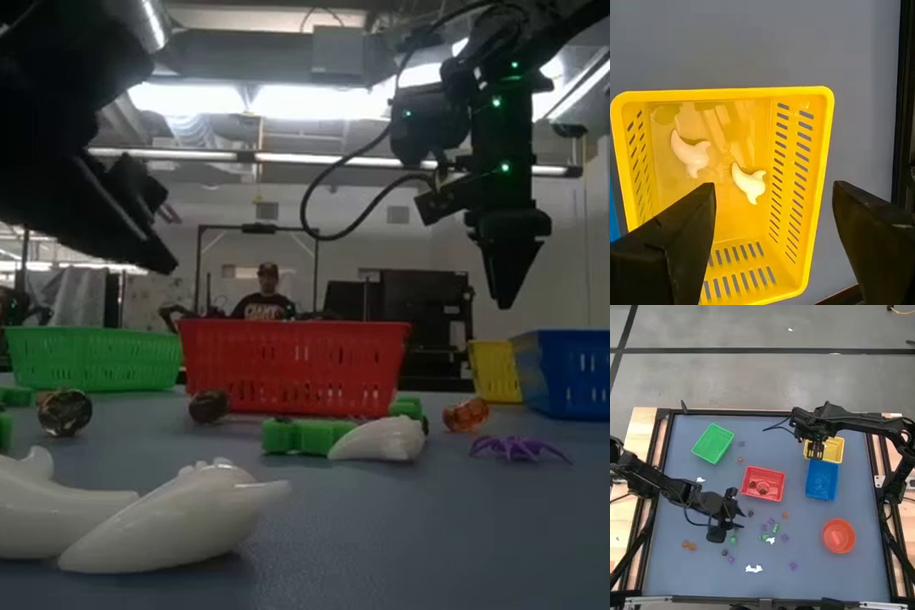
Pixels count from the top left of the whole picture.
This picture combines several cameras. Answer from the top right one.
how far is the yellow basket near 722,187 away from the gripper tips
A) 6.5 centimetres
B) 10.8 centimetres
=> B) 10.8 centimetres
